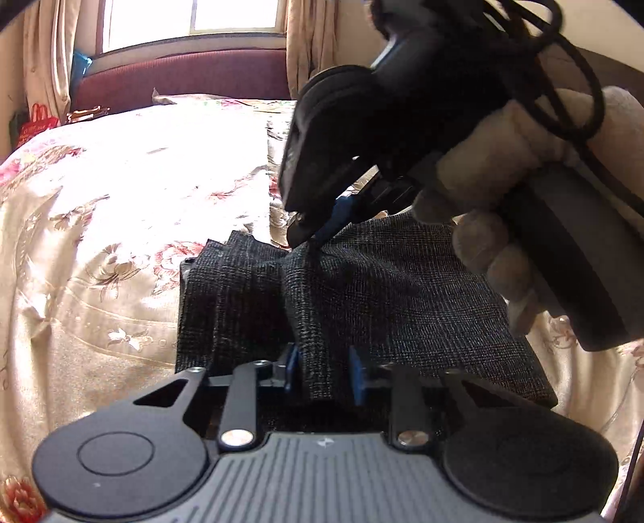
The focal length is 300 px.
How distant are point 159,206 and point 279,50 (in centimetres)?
203.5

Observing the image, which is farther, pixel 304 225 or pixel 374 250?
pixel 374 250

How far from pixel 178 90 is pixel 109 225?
1937mm

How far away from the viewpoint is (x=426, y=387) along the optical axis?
0.087 meters

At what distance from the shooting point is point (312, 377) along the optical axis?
0.129 meters

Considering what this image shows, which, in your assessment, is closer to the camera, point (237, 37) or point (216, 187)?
point (216, 187)

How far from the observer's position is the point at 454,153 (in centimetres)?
9.0

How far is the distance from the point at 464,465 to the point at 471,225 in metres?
0.081

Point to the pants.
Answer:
[362,297]

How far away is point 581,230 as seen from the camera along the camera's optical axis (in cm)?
6.8

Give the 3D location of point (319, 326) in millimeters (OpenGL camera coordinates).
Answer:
(-3, -22, -147)

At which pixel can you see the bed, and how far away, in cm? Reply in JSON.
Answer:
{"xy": [120, 208], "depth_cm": 30.4}

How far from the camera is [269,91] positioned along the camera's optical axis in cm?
178.4

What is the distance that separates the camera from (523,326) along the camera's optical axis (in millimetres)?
101

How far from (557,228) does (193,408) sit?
0.408ft

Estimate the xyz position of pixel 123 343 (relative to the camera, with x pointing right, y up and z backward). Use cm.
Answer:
(-14.5, -4.4, -17.7)

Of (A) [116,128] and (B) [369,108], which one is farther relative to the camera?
(A) [116,128]

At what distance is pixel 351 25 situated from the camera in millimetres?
1649

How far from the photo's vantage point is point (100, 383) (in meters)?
0.149
